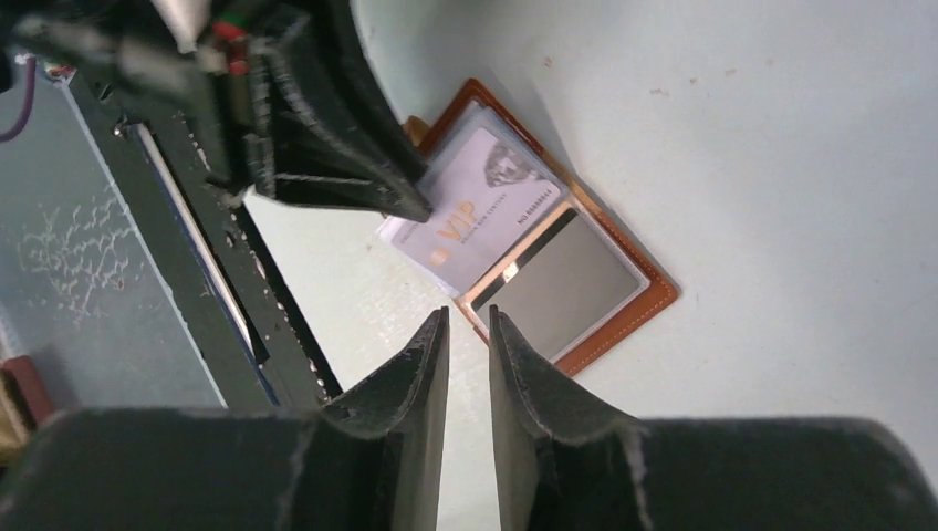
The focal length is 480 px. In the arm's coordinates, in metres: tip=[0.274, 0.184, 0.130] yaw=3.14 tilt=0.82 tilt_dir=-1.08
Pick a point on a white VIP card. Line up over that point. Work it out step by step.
White VIP card: at (490, 187)
Where the gripper would land: (570, 259)
Error right in the image ≈ -0.042 m
Error up in the image ≈ 0.038 m
Image right, in the arm's axes = (cos(yaw), sin(yaw)) = (cos(3.14), sin(3.14)) = (-1.000, 0.002)
Image up, in the arm's axes = (-sin(yaw), cos(yaw)) = (-0.002, -1.000)
Move = error right · image right + error up · image up = -0.042 · (-1.000, 0.002) + 0.038 · (-0.002, -1.000) = (0.042, -0.038) m
Target = tip + move = (0.274, 0.184) + (0.042, -0.038) = (0.316, 0.146) m
Length of the move = √(0.042² + (-0.038)²) = 0.057 m
Already lined up (within 0.02 m)? 0.057 ≥ 0.02, so no
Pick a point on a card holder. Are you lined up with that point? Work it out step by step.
Card holder: at (577, 215)
Where the gripper would land: (570, 259)
Error right in the image ≈ 0.003 m
Error up in the image ≈ 0.024 m
Image right, in the arm's axes = (cos(yaw), sin(yaw)) = (cos(3.14), sin(3.14)) = (-1.000, 0.002)
Image up, in the arm's axes = (-sin(yaw), cos(yaw)) = (-0.002, -1.000)
Move = error right · image right + error up · image up = 0.003 · (-1.000, 0.002) + 0.024 · (-0.002, -1.000) = (-0.003, -0.024) m
Target = tip + move = (0.274, 0.184) + (-0.003, -0.024) = (0.271, 0.160) m
Length of the move = √((-0.003)² + (-0.024)²) = 0.024 m
Lined up (within 0.02 m)? 0.024 ≥ 0.02, so no
